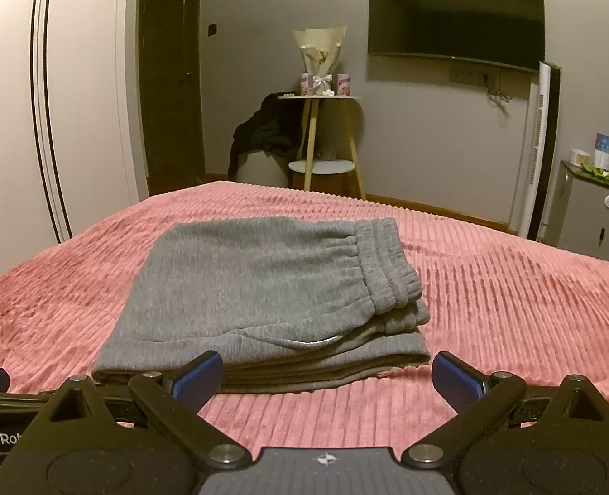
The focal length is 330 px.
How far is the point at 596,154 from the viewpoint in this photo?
1.203 metres

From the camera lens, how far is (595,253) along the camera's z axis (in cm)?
112.0

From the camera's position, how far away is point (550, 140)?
1.244 meters

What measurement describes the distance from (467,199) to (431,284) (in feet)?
5.509

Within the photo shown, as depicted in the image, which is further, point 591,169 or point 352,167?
point 352,167

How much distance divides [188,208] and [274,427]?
0.528 metres

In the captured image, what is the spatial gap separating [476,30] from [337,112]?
100.0cm

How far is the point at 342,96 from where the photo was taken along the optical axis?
1703 mm

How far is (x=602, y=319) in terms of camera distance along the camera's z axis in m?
0.310

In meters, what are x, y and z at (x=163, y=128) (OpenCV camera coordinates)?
(-1.254, -1.069, 2.653)

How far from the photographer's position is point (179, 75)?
236.8 cm

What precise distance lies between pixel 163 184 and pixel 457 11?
2.705 m

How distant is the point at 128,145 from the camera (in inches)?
56.08

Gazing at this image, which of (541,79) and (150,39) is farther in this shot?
(150,39)

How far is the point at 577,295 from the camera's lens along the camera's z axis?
1.189 feet

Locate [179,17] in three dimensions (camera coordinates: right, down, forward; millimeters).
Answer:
(-1056, -1919, 2148)

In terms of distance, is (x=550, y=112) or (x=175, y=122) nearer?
(x=550, y=112)

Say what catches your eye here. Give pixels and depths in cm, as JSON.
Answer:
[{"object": "pink ribbed bedspread", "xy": [526, 314], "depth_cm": 34.7}]
